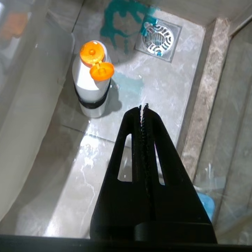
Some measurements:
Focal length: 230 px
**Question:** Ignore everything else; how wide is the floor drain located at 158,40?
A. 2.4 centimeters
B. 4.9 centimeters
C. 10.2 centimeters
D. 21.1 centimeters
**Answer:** C.

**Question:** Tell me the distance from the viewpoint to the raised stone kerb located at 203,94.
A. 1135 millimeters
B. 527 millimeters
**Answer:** B.

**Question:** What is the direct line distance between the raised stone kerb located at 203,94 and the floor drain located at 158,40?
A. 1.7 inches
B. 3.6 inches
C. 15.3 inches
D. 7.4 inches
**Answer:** D.

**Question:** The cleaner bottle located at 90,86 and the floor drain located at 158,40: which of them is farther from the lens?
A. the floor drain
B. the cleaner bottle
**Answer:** A.

